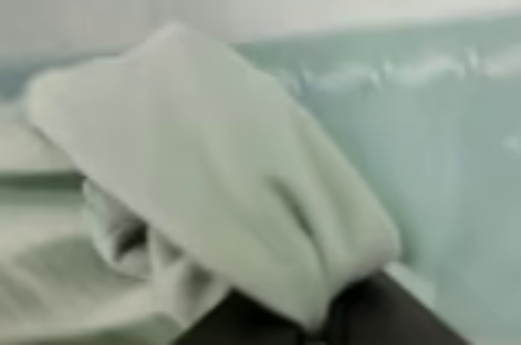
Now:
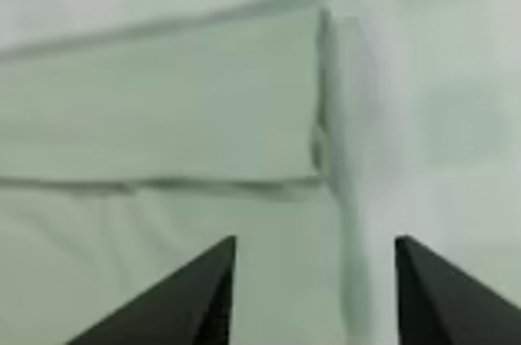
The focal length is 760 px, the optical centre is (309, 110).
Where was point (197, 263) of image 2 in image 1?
on the gripper
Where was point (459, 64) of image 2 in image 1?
out of view
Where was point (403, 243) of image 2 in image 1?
on the gripper
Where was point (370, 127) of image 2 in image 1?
out of view
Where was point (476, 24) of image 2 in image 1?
out of view
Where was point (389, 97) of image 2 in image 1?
out of view
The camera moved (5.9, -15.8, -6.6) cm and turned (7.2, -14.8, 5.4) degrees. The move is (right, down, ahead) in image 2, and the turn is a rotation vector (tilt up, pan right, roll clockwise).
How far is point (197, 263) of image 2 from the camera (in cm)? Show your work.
In image 1: it moves with the camera, so can't triangulate
Depth by eye: about 17.3 cm
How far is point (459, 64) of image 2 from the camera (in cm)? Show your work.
In image 1: out of view, so can't triangulate
Depth by eye: about 35.1 cm
